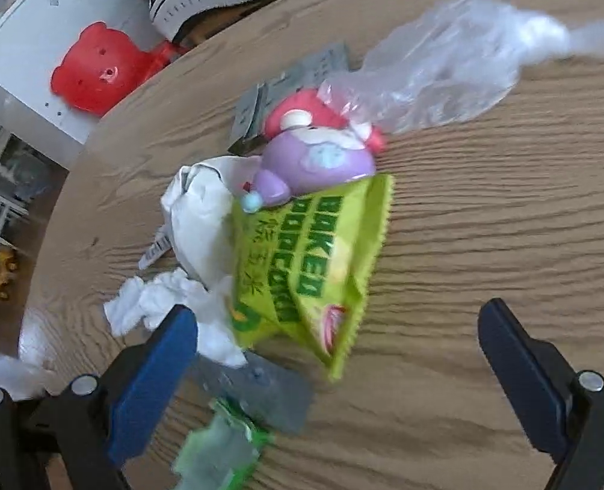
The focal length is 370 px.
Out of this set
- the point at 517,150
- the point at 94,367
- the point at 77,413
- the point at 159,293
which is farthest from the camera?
the point at 94,367

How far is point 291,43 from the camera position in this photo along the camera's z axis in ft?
0.99

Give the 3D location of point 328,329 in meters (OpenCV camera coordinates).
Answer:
(0.009, 0.032, 0.136)

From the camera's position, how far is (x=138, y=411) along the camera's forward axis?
0.08 meters

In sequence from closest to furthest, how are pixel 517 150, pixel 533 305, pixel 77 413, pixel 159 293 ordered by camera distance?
1. pixel 77 413
2. pixel 533 305
3. pixel 517 150
4. pixel 159 293

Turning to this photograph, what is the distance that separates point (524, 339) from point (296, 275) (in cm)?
8.4

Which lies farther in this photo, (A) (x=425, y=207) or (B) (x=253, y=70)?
(B) (x=253, y=70)

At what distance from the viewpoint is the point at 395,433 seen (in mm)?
143

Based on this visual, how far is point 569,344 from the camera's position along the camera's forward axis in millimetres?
113

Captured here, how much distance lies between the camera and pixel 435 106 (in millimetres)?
154

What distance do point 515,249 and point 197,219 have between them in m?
0.16

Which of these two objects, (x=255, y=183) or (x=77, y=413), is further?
(x=255, y=183)

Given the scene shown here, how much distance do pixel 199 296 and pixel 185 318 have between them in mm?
101

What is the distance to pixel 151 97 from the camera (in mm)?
470

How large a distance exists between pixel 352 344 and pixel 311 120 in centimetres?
11.1

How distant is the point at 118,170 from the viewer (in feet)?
1.44

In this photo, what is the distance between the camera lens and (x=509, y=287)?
0.14 meters

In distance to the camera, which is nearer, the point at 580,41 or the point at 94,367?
the point at 580,41

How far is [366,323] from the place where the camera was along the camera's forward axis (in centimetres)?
17.0

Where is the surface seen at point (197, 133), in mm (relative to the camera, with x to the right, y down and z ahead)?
(-103, -106, 336)

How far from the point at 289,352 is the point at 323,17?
28.3 centimetres

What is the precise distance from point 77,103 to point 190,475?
1.37 metres

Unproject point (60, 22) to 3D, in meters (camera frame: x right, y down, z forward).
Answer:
(-0.995, -0.830, 1.025)
